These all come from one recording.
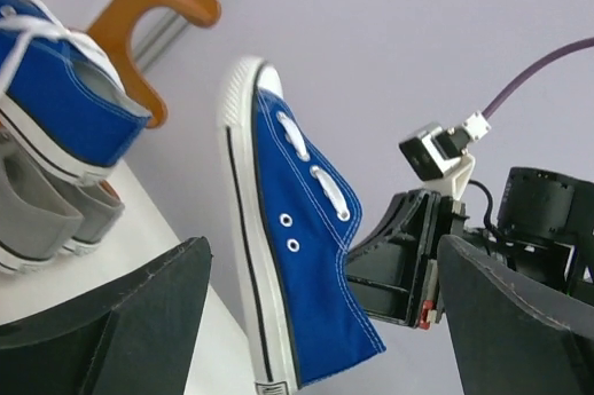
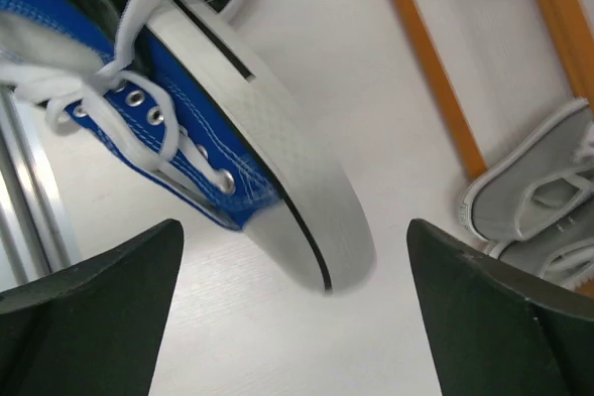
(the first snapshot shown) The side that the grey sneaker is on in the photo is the left.
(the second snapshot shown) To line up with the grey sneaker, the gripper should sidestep right.
